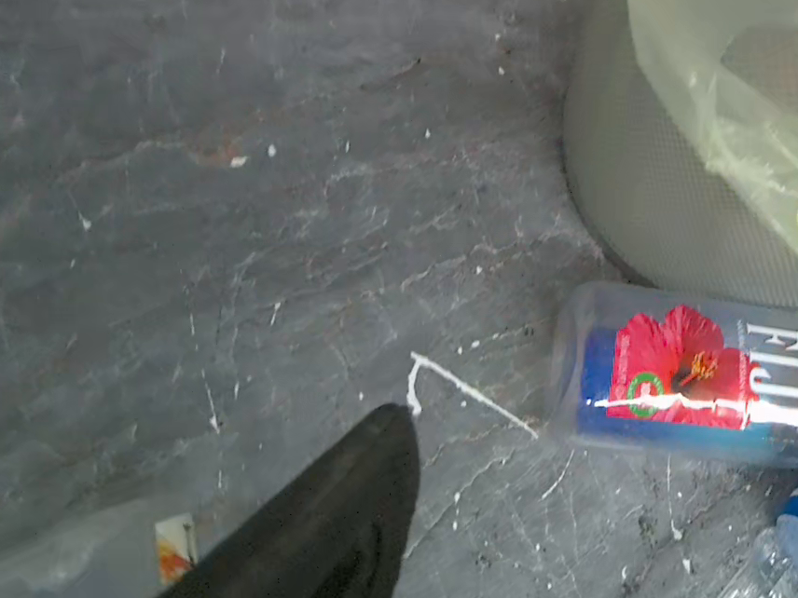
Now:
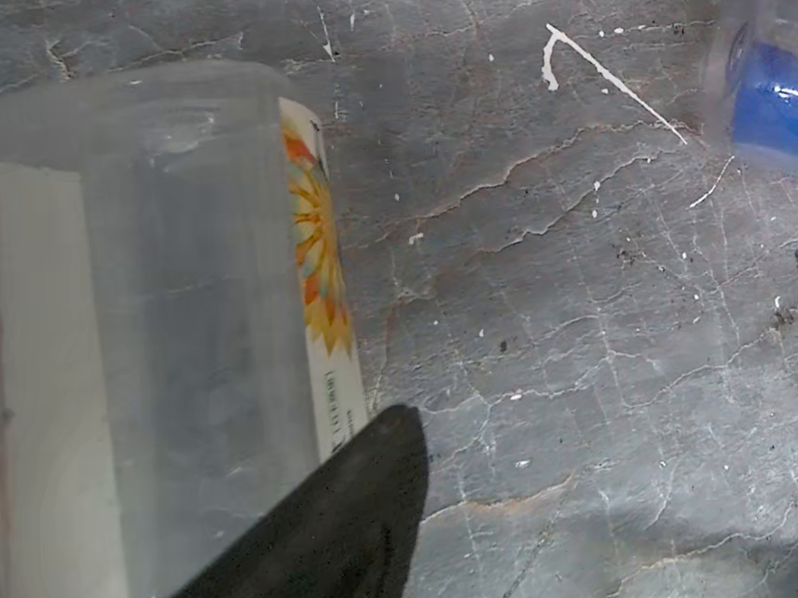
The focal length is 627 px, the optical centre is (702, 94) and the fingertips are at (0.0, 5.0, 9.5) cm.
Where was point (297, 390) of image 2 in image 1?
out of view
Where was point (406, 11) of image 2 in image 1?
[285, 370]
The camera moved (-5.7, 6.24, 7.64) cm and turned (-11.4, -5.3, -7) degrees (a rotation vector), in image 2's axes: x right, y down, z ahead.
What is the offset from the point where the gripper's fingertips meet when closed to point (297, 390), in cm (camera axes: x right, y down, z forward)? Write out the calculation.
Match in image 1: out of view, so can't triangulate
Estimated depth ≈ 18.6 cm
Right of the camera ≈ -12.1 cm
Down from the camera ≈ 8.3 cm
From the fingertips = (right, down, depth) − fingertips = (-12.1, 8.3, 18.6) − (0.0, 5.0, 9.5) = (-12.1, 3.3, 9.1) cm
Between the fingers? no
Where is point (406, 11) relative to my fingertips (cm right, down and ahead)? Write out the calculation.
Match in image 1: (285, 370)
Lens distortion: small, but non-square pixels can throw off triangulation
Estimated depth ≈ 23.0 cm
Right of the camera ≈ -10.9 cm
Down from the camera ≈ -2.8 cm
From the fingertips = (right, down, depth) − fingertips = (-10.9, -2.8, 23.0) − (0.0, 5.0, 9.5) = (-10.9, -7.8, 13.5) cm
Between the fingers? no
